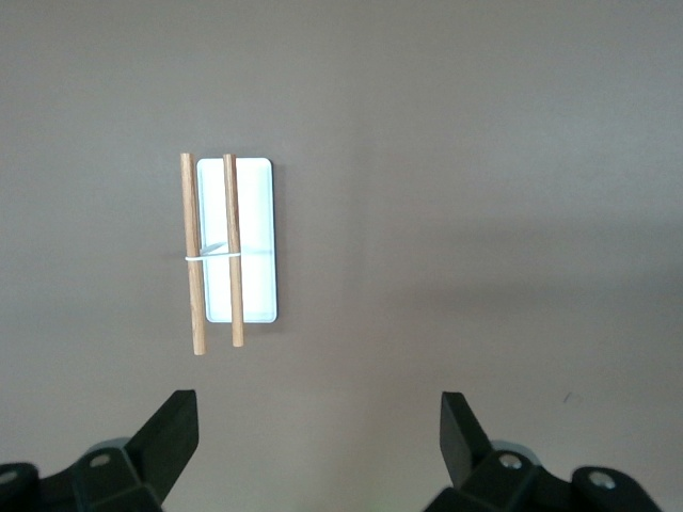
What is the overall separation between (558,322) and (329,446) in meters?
0.396

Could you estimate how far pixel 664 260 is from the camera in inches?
23.16

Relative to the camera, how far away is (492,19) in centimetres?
54.4

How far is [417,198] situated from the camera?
0.583 metres

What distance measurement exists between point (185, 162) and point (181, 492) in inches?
21.00

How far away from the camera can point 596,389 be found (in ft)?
2.038

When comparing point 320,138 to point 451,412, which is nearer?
point 451,412

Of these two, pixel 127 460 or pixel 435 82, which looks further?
pixel 435 82

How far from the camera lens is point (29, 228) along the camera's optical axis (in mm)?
602

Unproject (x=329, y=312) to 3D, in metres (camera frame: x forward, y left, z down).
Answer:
(0.611, 0.023, 0.076)

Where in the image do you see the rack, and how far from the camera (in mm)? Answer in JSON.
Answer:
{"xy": [229, 251], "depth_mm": 512}

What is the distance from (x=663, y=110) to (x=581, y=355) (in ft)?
1.180

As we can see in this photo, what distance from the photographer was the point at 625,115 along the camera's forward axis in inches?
22.00

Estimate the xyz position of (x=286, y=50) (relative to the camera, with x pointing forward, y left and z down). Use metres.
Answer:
(0.556, 0.079, -0.284)

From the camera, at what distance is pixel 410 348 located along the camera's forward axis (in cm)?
61.7

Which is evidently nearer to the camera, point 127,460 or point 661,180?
point 127,460

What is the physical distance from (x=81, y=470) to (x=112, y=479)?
11mm

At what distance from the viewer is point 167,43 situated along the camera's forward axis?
559mm
